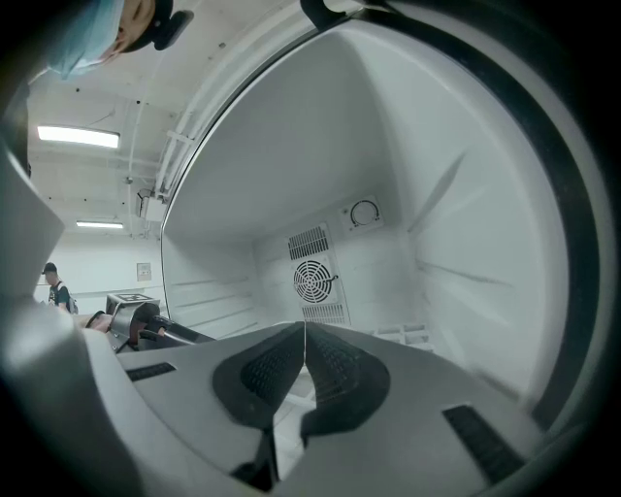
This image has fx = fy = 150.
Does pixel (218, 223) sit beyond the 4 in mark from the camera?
Yes
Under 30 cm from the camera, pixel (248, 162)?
Yes
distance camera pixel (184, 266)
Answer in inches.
9.2
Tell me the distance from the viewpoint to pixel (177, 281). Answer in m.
0.215
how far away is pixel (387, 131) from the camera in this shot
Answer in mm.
87
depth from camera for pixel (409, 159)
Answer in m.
0.074
